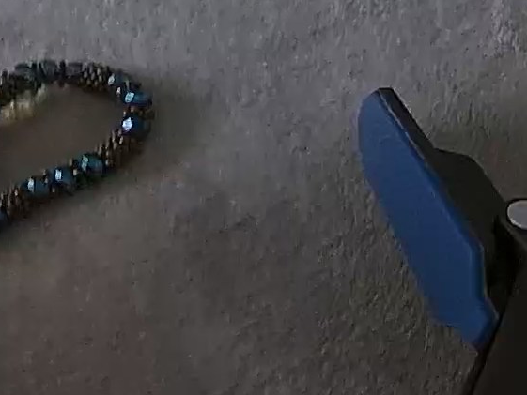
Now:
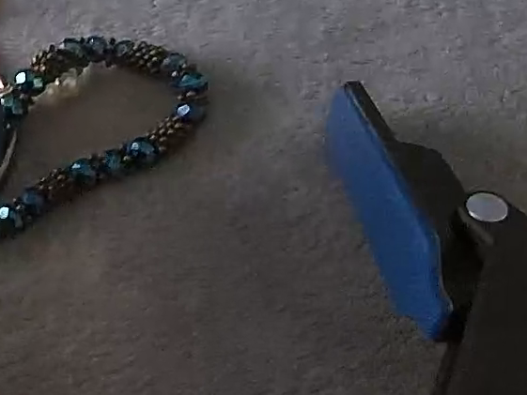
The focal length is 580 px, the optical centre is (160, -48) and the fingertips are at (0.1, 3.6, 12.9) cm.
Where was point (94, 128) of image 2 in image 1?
[51, 145]
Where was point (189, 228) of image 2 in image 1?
[136, 236]
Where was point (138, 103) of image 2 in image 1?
[90, 121]
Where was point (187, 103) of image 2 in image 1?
[130, 118]
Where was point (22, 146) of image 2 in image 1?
out of view
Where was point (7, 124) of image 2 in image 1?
out of view
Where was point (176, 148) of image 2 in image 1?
[122, 161]
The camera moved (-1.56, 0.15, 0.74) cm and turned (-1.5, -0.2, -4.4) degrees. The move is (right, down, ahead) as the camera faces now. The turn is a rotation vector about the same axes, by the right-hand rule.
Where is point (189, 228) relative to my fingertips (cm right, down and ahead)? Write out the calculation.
In image 1: (136, 236)
Lens distortion: too large to triangulate
Depth ≈ 11.0 cm
Right of the camera ≈ 0.6 cm
Down from the camera ≈ 5.7 cm
From the fingertips = (right, down, depth) - fingertips = (0.6, 5.7, 11.0) - (0.1, 3.6, 12.9) = (0.5, 2.1, -1.9) cm
Between the fingers? maybe
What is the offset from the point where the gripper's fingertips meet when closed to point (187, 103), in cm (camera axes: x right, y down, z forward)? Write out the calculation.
In image 1: (130, 118)
Lens distortion: small
Without the rotation = (130, 118) rotated by (1.5, 0.2, 4.4) degrees = (120, 99)
Parallax in x = 120 - 187 = -67 px
Pixels from centre = 120 - 160 = -40 px
Depth = (focal length · move right - pixels from centre · move ahead) / parallax = (580 · (-1.56) - (-40) · 0.74) / (-67) = (-904.8 - (-29.6)) / (-67) = -875.2 / (-67) = 13.1 cm
Right of the camera = (x - centre x) · depth / focal length = (187 - 160) · 13.1 / 580 = 0.6 cm
Down from the camera = (y - centre y) · depth / focal length = (103 - (-48)) · 13.1 / 580 = 3.4 cm
From the fingertips = (right, down, depth) - fingertips = (0.6, 3.4, 13.1) - (0.1, 3.6, 12.9) = (0.5, -0.2, 0.2) cm
Between the fingers? yes
